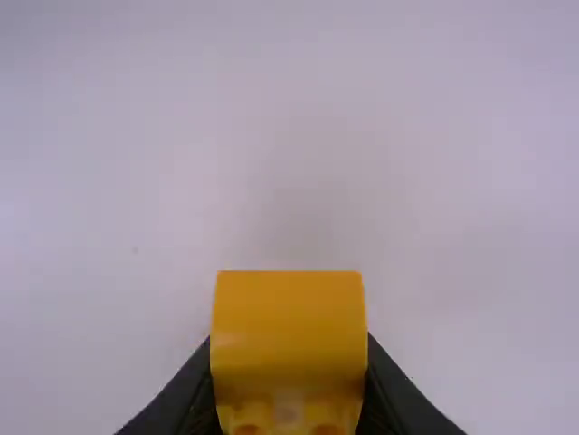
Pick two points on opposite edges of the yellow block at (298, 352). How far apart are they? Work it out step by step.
True span ≈ 3.3 cm
Edge pixels: (210, 352), (366, 352)
Span in the image = 366 - 210 = 156 px
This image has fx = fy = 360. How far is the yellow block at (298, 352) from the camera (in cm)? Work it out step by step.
Depth = focal length × true span / span in the image = 360 × 3.3 / 156 = 7.6 cm
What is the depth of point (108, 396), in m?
0.199
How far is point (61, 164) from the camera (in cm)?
19.0
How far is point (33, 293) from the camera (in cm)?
19.4
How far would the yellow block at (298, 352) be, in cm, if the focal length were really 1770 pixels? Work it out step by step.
Depth = focal length × true span / span in the image = 1770 × 3.3 / 156 = 37.4 cm
